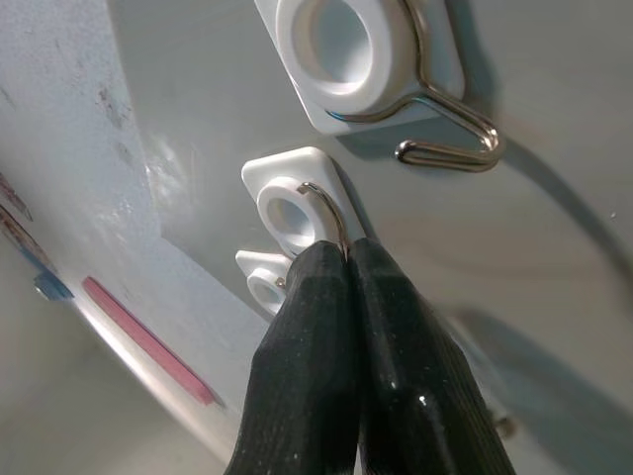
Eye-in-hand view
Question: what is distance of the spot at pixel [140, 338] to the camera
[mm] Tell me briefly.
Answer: The camera is 585 mm from the spot at pixel [140, 338].

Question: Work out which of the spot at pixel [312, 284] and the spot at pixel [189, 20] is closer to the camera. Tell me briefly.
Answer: The spot at pixel [312, 284] is in front.

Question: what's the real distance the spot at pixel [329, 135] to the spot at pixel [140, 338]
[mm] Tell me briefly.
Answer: Somewhere around 572 mm.

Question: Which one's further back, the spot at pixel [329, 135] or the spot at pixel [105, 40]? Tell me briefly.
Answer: The spot at pixel [105, 40], I'd say.

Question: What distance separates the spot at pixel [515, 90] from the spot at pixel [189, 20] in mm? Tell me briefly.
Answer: Close to 94 mm.

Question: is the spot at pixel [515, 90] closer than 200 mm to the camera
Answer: yes

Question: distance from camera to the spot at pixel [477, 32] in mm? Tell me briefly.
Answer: Roughly 73 mm from the viewpoint.

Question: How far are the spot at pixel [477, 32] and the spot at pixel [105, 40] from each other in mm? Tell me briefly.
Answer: Looks like 158 mm.

